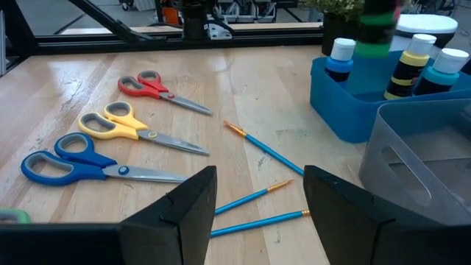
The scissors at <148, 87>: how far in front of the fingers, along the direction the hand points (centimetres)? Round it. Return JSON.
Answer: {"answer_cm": 30}
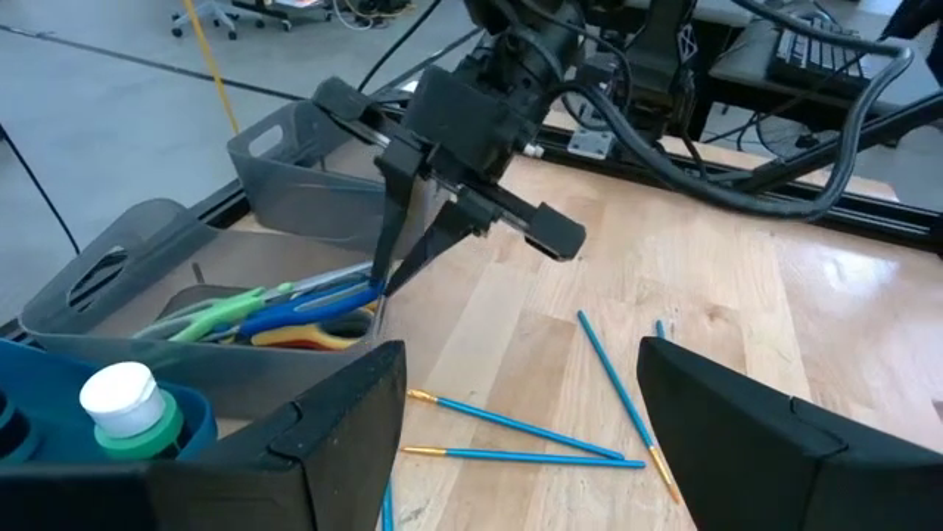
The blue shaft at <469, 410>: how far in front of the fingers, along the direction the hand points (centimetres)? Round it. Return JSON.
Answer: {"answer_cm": 18}
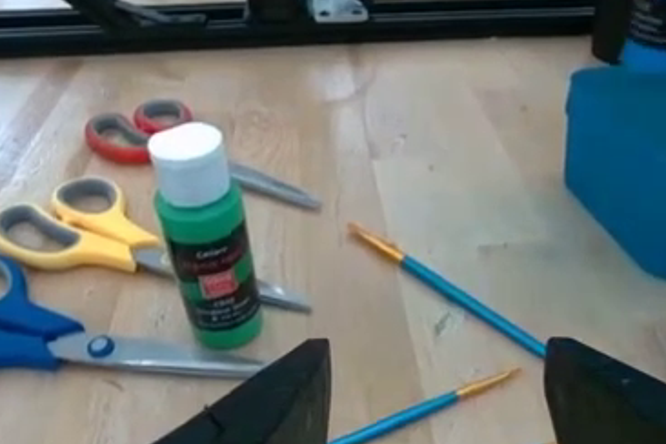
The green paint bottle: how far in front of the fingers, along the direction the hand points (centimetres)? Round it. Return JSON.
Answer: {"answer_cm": 12}
